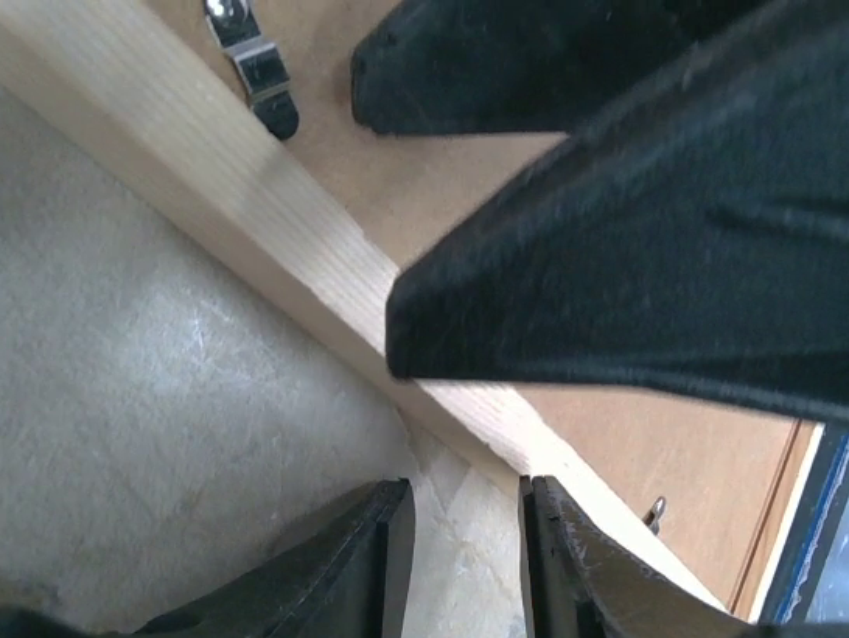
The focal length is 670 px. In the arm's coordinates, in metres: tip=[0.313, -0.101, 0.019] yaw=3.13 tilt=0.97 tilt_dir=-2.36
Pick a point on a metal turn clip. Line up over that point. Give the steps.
Metal turn clip: pixel (251, 50)
Spot straight below the gripper: (422, 476)
Gap right in the picture ≈ -0.043 m
Gap up in the picture ≈ 0.084 m
Picture right, in the arm's axes = (cos(yaw), sin(yaw)) = (cos(3.13), sin(3.13)) = (-1.000, 0.012)
Picture up, in the arm's axes = (-sin(yaw), cos(yaw)) = (-0.012, -1.000)
Move = gap right · picture right + gap up · picture up = -0.043 · (-1.000, 0.012) + 0.084 · (-0.012, -1.000) = (0.042, -0.085) m
Goal = tip + move = (0.313, -0.101) + (0.042, -0.085) = (0.355, -0.186) m
Length of the move = √(0.042² + (-0.085)²) = 0.095 m
Lined up already (within 0.02 m)? 0.095 ≥ 0.02, so no
